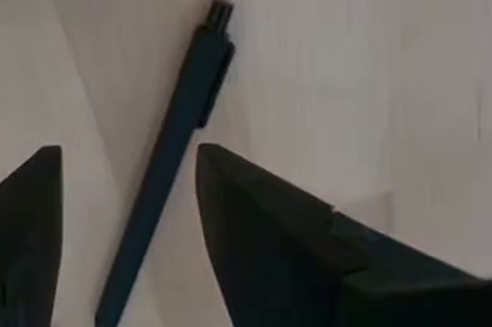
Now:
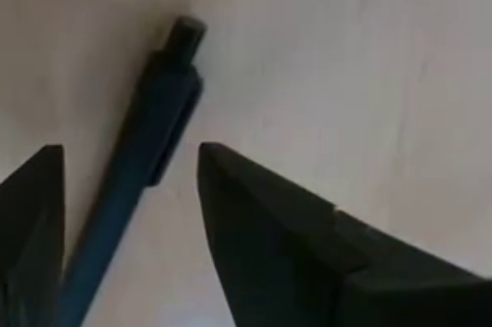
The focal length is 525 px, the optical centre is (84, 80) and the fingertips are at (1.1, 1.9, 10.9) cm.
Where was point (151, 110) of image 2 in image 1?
[195, 67]
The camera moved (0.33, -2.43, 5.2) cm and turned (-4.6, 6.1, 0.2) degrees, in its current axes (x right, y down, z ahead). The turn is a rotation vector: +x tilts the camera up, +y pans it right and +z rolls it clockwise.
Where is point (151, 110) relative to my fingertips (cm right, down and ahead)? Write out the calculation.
Match in image 1: (195, 67)
Lens distortion: small
Corrected for the turn = (195, 67) rotated by (4.6, -6.1, -0.2) degrees = (138, 25)
Disparity in y = 25 - 110 = -85 px
Pixels from centre = 25 - 80 = -55 px
Depth = (focal length * move down - pixels from centre * move ahead) / disparity = (525 * (-2.43) - (-55) * 5.2) / (-85) = (-1275.75 - (-286)) / (-85) = -989.75 / (-85) = 11.6 cm
Right of the camera = (x - centre x) * depth / focal length = (151 - 84) * 11.6 / 525 = 1.5 cm
Down from the camera = (y - centre y) * depth / focal length = (110 - 80) * 11.6 / 525 = 0.7 cm
Offset = (right, down, depth) - fingertips = (1.5, 0.7, 11.6) - (1.1, 1.9, 10.9) = (0.4, -1.2, 0.7) cm
Between the fingers? maybe
